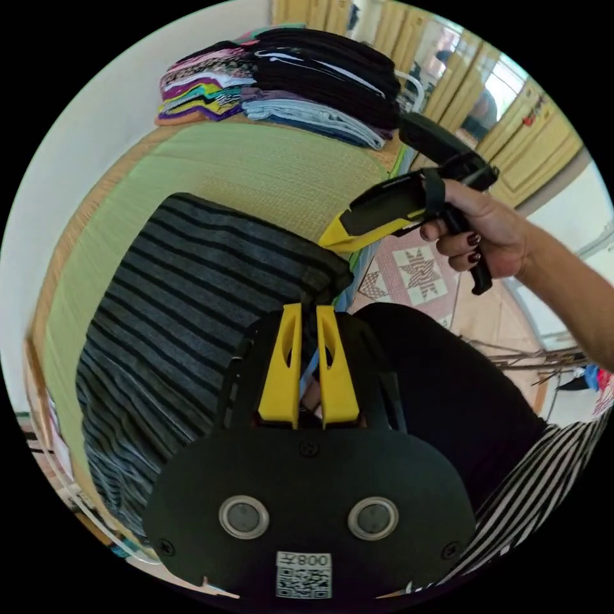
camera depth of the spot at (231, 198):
29cm
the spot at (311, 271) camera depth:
21cm
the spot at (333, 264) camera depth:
21cm
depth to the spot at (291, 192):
30cm
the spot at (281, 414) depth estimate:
6cm
